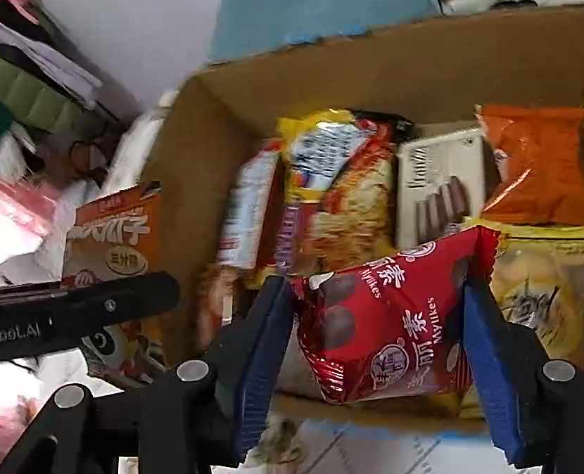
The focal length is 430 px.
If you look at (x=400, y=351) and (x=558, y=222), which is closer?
(x=400, y=351)

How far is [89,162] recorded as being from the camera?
1.86m

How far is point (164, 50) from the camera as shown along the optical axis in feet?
4.73

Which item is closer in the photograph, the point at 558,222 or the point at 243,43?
the point at 558,222

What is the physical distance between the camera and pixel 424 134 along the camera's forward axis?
1.036 ft

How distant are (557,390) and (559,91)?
0.25 m

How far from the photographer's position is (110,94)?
1.82 metres

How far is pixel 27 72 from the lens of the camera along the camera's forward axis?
1310 millimetres

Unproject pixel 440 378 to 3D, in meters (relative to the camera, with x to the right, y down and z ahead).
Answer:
(0.041, 0.042, 0.115)

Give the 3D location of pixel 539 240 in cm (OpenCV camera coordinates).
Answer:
(13.3, 0.5, 20.7)

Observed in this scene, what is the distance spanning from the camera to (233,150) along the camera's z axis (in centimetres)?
37.9

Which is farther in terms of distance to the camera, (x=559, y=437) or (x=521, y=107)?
(x=521, y=107)

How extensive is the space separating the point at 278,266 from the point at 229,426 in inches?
9.47

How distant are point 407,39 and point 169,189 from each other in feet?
0.68

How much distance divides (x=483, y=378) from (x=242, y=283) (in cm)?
24.0

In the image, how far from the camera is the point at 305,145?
0.33 m

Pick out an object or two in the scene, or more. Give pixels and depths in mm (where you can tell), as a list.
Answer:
- red chocolate packet (392,324): 108 mm
- orange packet (110,247)

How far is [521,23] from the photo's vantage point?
0.679 ft
